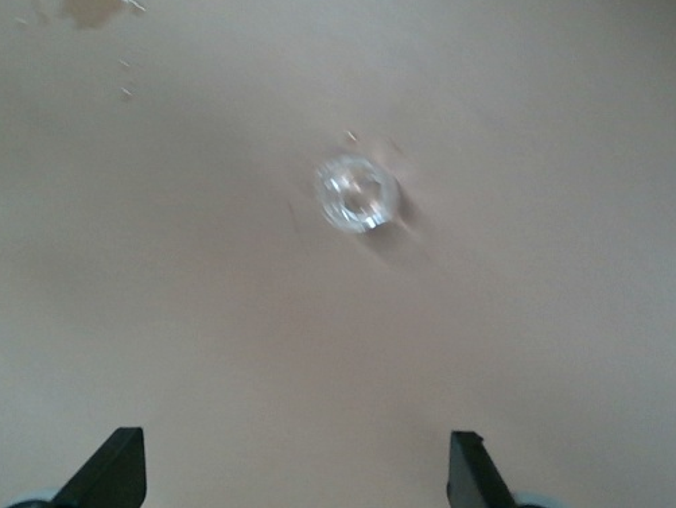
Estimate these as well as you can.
### please estimate depth for pixel x=294, y=406
Answer in millimetres. Return JSON.
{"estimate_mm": 444}

### Range to pixel x=228, y=76 in millimetres? Return JSON.
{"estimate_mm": 432}

### How far does pixel x=294, y=406 sit from pixel x=504, y=283 in millimetres? Return JSON.
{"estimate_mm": 202}

